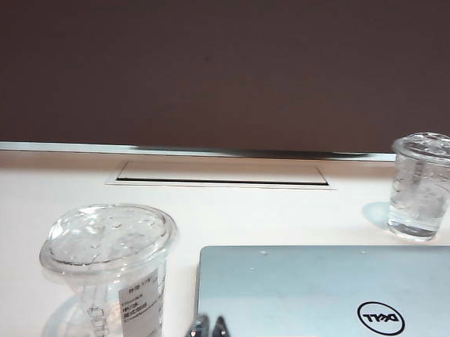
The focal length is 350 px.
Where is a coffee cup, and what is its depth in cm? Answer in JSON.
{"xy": [109, 283], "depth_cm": 22.6}
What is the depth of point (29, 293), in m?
0.34
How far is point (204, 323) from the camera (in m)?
0.30
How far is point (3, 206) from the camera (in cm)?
49.7
